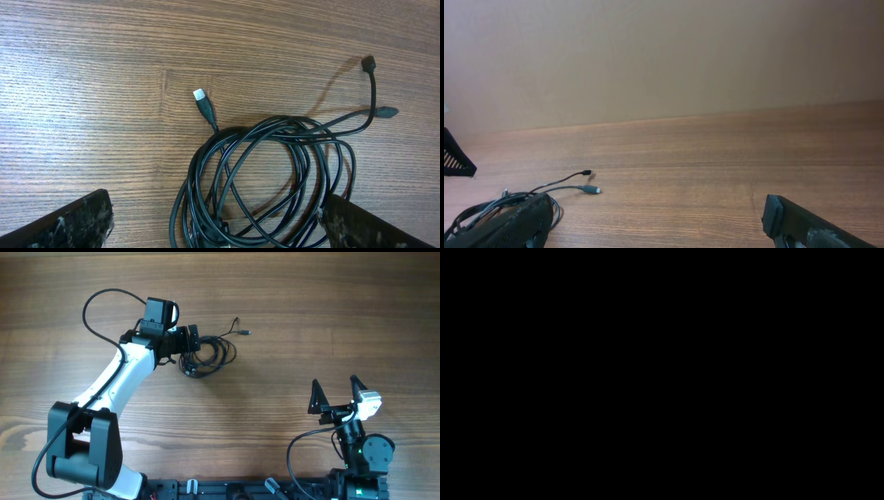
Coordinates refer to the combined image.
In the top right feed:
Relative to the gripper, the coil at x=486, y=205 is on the left.
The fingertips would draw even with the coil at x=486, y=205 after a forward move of 21.4 cm.
